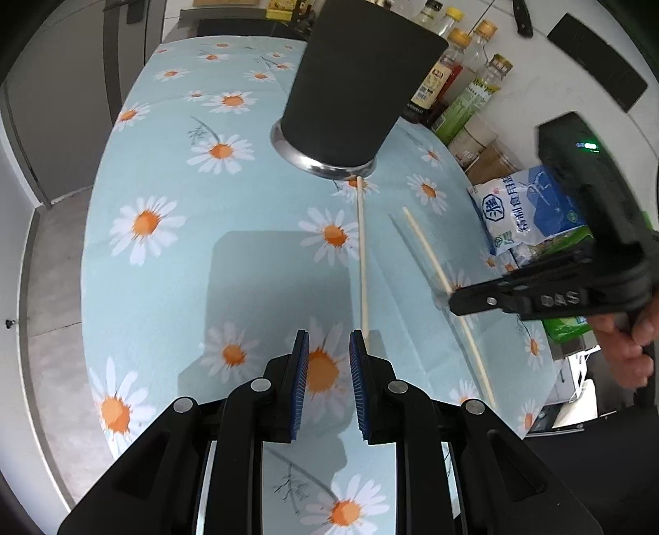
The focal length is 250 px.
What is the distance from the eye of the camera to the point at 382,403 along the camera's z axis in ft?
0.243

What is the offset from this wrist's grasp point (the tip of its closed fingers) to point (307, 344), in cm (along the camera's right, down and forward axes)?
(-1.1, -0.1, -0.8)

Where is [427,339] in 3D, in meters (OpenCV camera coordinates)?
(0.078, 0.052, 0.191)

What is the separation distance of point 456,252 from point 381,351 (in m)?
0.150

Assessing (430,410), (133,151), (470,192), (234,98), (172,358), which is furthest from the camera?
(470,192)

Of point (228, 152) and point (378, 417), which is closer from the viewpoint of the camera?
point (378, 417)

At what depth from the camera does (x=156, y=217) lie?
0.507 ft

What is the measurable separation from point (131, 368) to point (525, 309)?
0.748ft

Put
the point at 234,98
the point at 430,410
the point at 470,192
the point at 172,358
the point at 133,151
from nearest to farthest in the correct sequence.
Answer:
the point at 430,410
the point at 172,358
the point at 133,151
the point at 234,98
the point at 470,192

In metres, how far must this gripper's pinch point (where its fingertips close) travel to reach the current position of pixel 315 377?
0.037

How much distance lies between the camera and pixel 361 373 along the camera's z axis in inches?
3.47

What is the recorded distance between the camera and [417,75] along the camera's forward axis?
14.6cm

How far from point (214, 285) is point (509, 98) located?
496 millimetres

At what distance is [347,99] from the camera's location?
0.535 feet

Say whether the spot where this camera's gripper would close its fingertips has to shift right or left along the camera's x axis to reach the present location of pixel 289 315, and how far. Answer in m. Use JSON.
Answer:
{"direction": "left", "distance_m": 0.027}

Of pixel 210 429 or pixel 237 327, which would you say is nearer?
pixel 210 429

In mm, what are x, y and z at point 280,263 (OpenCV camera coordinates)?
(-35, -9, 176)

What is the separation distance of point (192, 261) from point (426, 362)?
7.37 inches

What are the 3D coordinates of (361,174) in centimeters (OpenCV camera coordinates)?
(3.1, -10.3, 24.4)

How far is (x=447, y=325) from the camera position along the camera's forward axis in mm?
205

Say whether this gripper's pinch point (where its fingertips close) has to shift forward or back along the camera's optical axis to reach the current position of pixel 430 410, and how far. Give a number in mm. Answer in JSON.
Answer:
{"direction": "back", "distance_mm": 65}

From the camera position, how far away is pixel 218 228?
17.0cm

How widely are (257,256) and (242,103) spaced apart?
0.711 ft

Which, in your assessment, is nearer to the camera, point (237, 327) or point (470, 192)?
point (237, 327)

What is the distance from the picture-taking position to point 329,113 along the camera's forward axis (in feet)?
0.581

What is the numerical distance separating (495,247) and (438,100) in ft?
0.901

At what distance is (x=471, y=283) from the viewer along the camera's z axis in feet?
0.788
